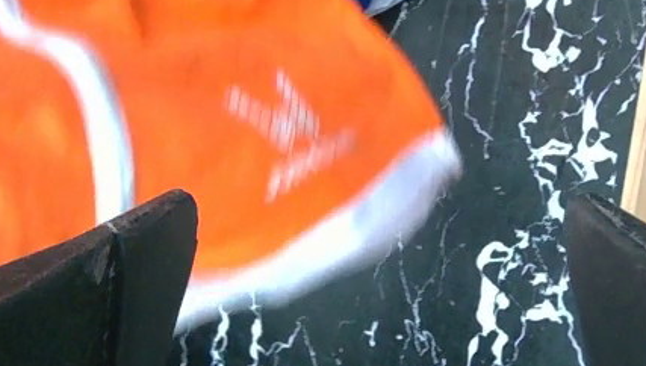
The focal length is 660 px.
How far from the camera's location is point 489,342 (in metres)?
0.351

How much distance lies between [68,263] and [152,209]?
33 mm

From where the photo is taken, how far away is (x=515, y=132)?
327 mm

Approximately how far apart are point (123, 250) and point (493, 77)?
25.4 cm

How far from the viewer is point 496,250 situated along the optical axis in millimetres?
342

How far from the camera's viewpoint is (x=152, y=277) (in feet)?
0.430

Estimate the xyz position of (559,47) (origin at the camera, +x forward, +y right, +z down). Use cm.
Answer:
(30.6, 11.6, -6.6)

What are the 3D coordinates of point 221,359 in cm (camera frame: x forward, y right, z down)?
(50.1, -7.1, 12.7)

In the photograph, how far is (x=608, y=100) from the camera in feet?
0.962

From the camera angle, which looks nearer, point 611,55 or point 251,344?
point 611,55

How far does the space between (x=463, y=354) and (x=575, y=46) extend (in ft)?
0.582

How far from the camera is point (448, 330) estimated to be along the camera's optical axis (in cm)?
36.7

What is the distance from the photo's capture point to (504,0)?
1.057ft

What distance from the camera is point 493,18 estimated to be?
328 mm

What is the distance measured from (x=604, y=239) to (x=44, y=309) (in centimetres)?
9.1

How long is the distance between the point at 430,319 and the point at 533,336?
0.062 metres

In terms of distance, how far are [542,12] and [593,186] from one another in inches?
3.52

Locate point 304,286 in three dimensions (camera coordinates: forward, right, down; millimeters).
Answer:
(438, -10, 66)

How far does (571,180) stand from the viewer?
31.1cm
